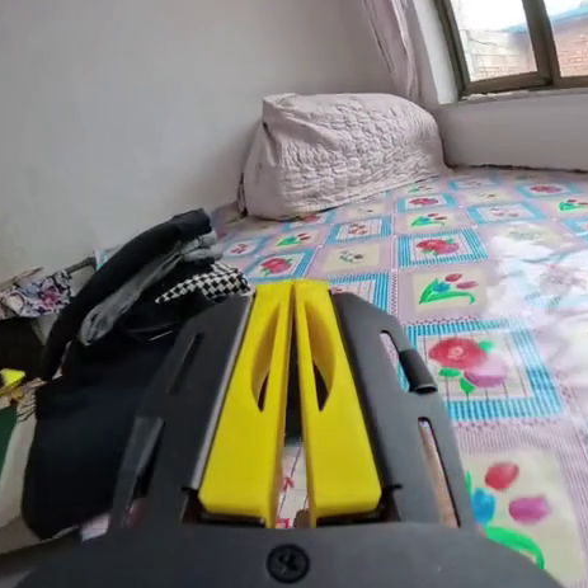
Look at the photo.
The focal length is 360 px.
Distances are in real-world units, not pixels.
The straight-line distance between the spot at pixel (516, 57) and the spot at pixel (132, 145) is 7.6 feet.
The picture puts the spot at pixel (516, 57) at a depth of 5.2 feet.
The distance between the lens and the spot at pixel (89, 85) is 5.5 feet.
Out of the spot at pixel (131, 318) and the spot at pixel (189, 40), the one further from the camera is the spot at pixel (189, 40).
Of the spot at pixel (211, 267) and the spot at pixel (132, 145), the more remote from the camera is the spot at pixel (132, 145).
Seen from the camera, the spot at pixel (380, 99) lies at a depth of 6.1 feet.
The distance of the spot at pixel (89, 85) from the spot at pixel (211, 267) is about 5.6 feet.
